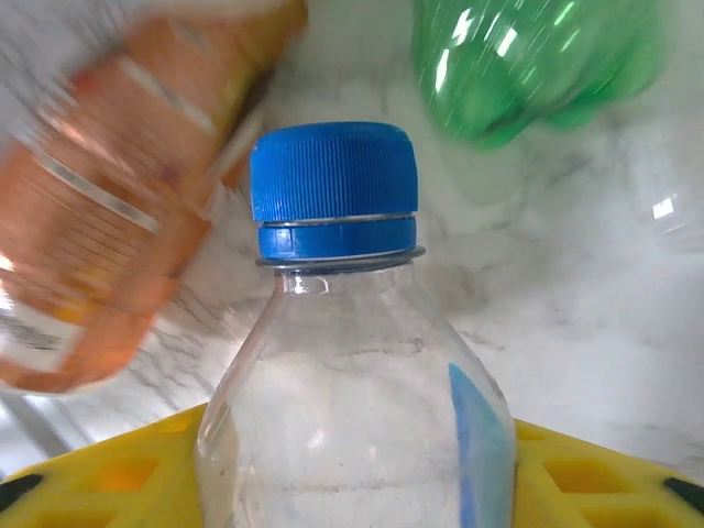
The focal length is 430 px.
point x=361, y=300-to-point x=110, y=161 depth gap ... 35 millimetres
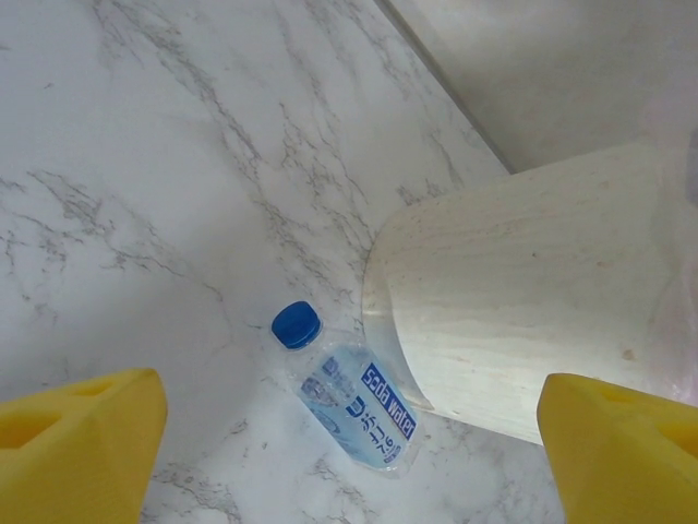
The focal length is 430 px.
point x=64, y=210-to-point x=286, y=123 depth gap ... 113 millimetres
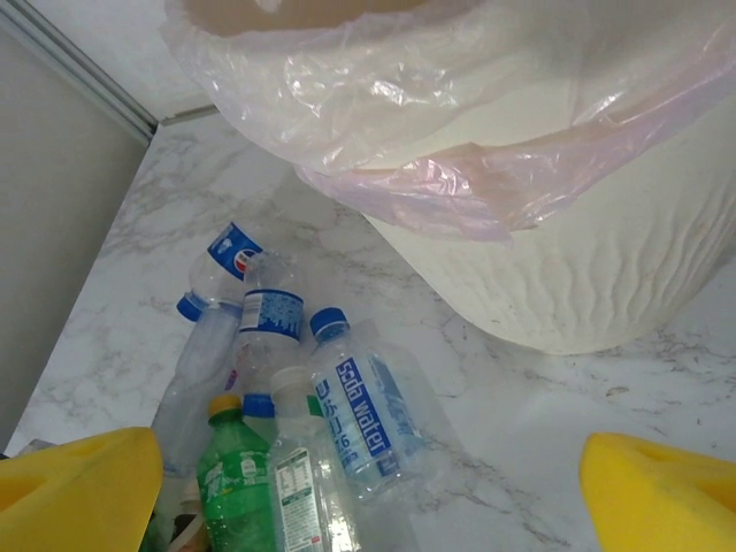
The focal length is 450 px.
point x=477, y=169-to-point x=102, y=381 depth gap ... 419 millimetres
